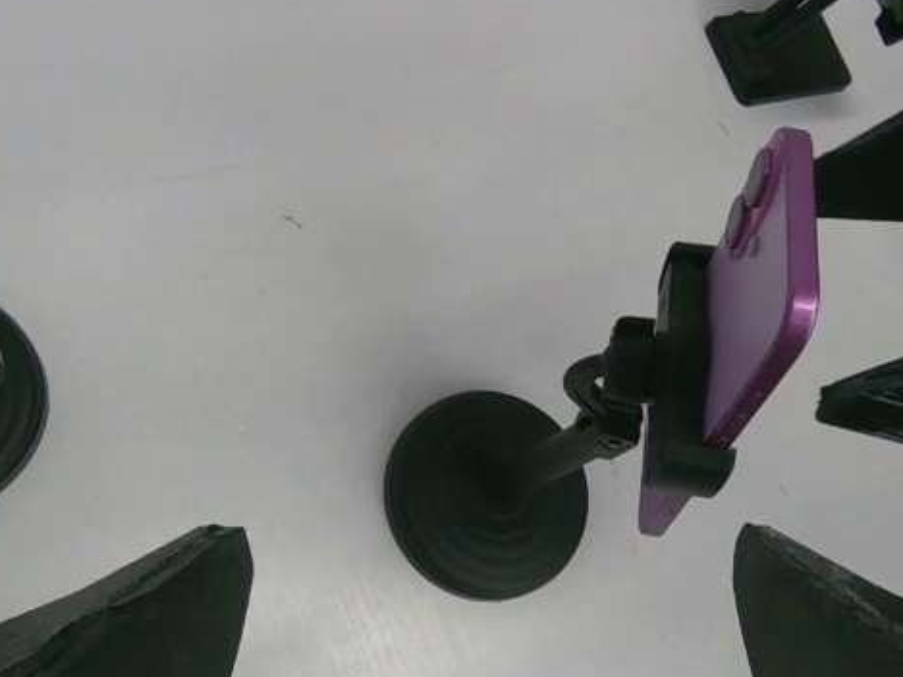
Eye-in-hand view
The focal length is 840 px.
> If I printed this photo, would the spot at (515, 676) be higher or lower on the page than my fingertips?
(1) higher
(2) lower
(2) lower
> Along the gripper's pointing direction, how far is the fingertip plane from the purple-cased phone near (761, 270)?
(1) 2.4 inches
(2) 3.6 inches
(2) 3.6 inches
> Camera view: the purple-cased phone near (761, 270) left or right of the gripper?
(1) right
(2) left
(1) right
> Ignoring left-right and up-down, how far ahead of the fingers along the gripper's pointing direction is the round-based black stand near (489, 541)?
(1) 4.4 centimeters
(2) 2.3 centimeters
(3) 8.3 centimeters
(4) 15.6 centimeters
(4) 15.6 centimeters
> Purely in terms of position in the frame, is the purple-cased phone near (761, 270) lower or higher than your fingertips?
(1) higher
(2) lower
(1) higher
